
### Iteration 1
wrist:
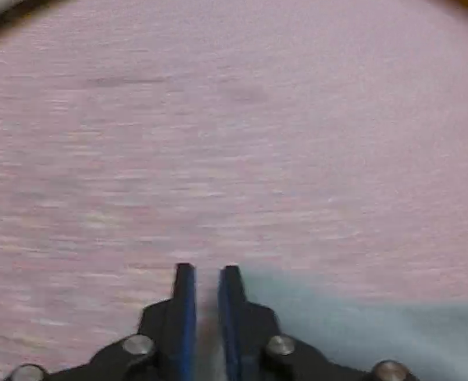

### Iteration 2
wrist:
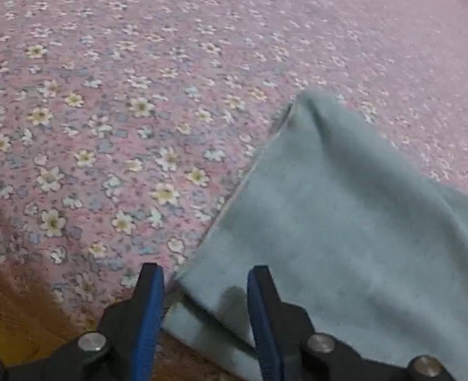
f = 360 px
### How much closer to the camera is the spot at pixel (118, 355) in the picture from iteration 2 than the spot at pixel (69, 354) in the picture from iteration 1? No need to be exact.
1 inch.

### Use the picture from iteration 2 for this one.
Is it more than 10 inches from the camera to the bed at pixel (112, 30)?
No.

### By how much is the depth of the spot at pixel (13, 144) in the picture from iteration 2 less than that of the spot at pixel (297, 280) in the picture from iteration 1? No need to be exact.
1 inch.

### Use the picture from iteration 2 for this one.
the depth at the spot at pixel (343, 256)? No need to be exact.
6 inches.

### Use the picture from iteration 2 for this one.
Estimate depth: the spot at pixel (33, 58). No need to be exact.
5 inches.

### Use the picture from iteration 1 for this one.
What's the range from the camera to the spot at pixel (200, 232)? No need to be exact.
6 inches.

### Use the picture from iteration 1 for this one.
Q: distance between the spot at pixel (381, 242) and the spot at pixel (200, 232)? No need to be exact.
4 inches.

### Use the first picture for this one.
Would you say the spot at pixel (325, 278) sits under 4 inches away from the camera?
No.

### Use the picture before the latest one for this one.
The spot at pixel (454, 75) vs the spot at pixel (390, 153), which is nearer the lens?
The spot at pixel (390, 153).

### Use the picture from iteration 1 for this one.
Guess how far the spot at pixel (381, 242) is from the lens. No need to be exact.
7 inches.

